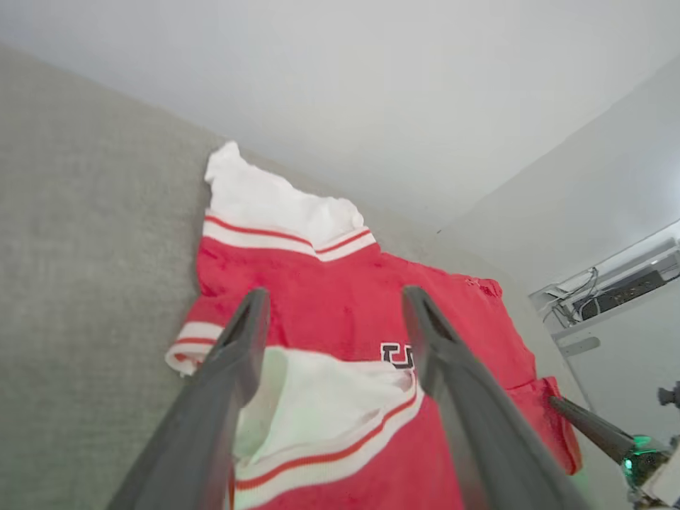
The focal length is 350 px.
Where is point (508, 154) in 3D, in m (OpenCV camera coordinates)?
(0.330, -0.199, 0.674)

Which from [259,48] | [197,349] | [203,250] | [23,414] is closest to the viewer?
[23,414]

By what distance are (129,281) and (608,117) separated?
0.83m

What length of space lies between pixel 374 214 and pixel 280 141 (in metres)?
0.21

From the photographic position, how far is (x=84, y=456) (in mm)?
135

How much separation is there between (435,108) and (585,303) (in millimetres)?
1598

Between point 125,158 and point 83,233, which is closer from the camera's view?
point 83,233

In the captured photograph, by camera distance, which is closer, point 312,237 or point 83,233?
point 83,233

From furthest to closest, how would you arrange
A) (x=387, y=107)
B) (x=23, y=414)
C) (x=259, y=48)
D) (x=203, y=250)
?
(x=387, y=107) → (x=259, y=48) → (x=203, y=250) → (x=23, y=414)

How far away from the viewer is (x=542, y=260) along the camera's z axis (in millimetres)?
1082

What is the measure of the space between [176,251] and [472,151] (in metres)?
0.58

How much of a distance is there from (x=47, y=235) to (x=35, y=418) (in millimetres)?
91

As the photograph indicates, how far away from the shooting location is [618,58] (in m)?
0.54

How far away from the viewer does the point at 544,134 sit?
65.1 cm

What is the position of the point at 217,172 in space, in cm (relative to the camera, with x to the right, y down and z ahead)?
(-10.0, -6.8, 28.0)

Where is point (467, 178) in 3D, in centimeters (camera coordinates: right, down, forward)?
(25.8, -15.6, 70.0)

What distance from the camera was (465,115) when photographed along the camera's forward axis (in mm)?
569

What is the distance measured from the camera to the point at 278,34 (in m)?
0.40

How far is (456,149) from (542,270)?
0.72 meters

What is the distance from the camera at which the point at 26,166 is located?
18.7 cm

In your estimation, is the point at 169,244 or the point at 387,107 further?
the point at 387,107

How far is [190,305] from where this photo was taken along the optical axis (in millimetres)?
199

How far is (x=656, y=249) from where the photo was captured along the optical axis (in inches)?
58.77
